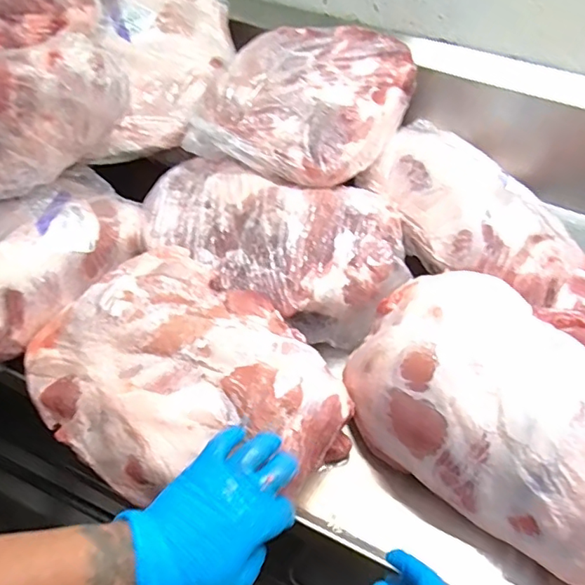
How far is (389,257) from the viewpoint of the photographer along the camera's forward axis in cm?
63.1

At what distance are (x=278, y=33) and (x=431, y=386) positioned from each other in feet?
1.899

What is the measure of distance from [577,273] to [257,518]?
52.0 centimetres

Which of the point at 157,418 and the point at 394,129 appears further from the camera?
the point at 394,129

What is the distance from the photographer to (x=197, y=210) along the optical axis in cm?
71.1

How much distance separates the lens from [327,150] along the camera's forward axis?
0.700m

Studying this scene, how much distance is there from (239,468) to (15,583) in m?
0.174

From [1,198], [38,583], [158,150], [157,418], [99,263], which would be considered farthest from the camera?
[158,150]

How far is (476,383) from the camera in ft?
1.626

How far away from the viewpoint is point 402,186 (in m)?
0.751

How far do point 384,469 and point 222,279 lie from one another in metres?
0.291

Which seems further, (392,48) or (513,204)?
(392,48)

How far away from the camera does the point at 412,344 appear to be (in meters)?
0.529

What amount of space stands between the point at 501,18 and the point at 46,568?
873 mm

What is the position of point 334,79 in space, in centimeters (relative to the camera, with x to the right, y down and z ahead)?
(6.0, -30.4, 75.6)

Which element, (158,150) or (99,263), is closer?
(99,263)

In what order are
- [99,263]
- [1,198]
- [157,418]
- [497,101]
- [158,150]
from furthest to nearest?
[497,101] > [158,150] > [99,263] > [1,198] > [157,418]

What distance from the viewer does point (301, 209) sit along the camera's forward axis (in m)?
0.665

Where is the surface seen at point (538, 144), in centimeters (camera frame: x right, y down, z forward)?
(41.1, -24.7, 88.5)

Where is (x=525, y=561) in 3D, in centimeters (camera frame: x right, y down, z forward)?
(22.7, 26.3, 51.8)

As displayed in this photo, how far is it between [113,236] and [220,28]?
0.426 metres

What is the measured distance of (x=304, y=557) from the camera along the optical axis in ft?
4.026

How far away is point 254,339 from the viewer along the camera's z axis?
0.555 m
